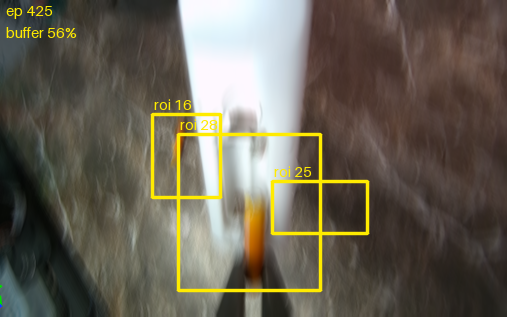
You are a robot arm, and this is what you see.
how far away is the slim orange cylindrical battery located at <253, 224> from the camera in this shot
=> The z-distance from the camera to the slim orange cylindrical battery located at <253, 224> is 7.9 cm.
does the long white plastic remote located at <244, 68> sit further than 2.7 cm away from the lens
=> Yes.
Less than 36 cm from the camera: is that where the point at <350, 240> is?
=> Yes.
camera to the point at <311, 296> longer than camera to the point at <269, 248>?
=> Yes.
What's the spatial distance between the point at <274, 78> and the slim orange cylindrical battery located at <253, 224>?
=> Between the point at <274, 78> and the slim orange cylindrical battery located at <253, 224>, the distance is 5.7 cm.
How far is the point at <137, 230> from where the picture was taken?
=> Along the camera's viewing axis, the point at <137, 230> is 23.6 cm out.
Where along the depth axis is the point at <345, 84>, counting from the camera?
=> Along the camera's viewing axis, the point at <345, 84> is 21.4 cm out.
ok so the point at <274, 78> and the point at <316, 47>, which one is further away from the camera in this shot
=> Seen from the camera, of the point at <274, 78> and the point at <316, 47> the further one is the point at <316, 47>.
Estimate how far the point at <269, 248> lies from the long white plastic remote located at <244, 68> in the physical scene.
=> The point at <269, 248> lies at a distance from the long white plastic remote located at <244, 68> of about 8.4 cm.
